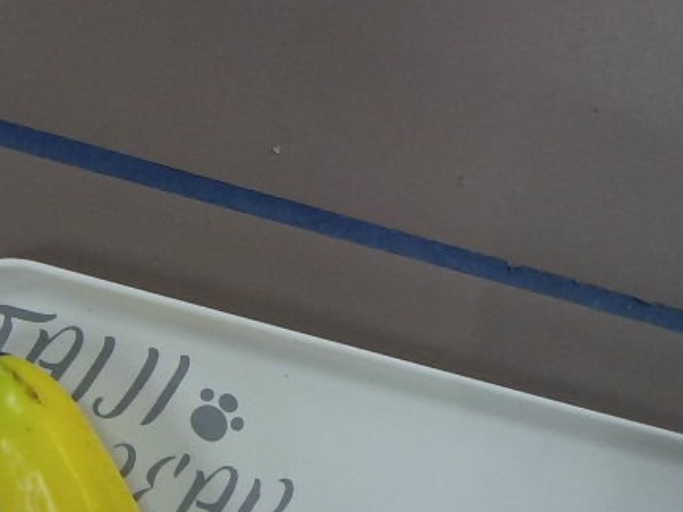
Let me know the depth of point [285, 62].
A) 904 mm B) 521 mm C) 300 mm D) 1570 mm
C
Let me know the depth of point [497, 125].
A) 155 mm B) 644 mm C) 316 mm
C
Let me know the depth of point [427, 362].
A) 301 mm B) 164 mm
A
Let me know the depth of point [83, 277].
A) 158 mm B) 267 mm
B
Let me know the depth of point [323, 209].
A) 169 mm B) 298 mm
B
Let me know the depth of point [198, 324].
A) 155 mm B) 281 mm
B
